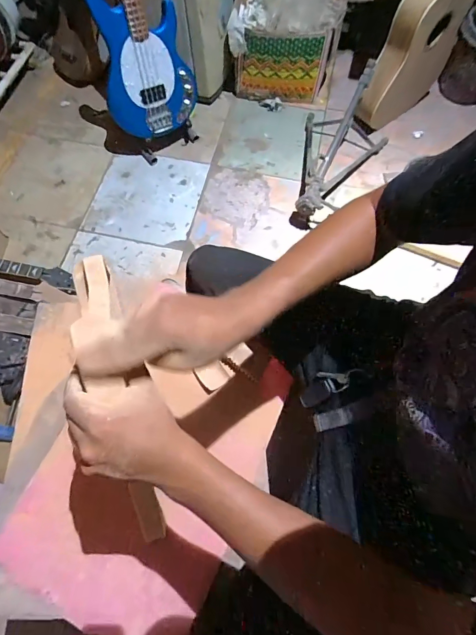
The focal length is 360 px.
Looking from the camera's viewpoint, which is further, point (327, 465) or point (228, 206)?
point (228, 206)

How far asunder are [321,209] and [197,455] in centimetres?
102.3

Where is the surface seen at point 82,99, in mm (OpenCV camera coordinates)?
(-684, -959, 1476)

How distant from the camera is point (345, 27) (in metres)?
1.416

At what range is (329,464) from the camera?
0.554 m

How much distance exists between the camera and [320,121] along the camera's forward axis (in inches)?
55.95

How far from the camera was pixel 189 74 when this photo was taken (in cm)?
123.0

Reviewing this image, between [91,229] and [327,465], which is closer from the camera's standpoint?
[327,465]

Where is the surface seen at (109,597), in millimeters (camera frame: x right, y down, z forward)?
(-195, 414, 582)

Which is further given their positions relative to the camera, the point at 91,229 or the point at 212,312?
the point at 91,229

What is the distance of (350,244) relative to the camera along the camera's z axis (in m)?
0.420

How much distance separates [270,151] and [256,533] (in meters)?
1.323

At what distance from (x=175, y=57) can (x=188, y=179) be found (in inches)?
16.21

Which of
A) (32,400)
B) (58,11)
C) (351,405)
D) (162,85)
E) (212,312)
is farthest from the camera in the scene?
(58,11)

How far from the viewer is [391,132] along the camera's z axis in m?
1.424

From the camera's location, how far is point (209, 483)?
0.352 meters

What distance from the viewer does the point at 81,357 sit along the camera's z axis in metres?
0.342

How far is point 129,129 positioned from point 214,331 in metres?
1.205

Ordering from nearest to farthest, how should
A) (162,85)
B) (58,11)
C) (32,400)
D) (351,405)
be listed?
(351,405) → (32,400) → (162,85) → (58,11)

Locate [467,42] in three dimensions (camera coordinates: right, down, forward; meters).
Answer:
(0.839, -1.009, 1.286)

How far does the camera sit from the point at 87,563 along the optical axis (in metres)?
0.591

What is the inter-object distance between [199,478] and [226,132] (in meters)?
1.327

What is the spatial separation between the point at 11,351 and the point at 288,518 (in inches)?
38.45
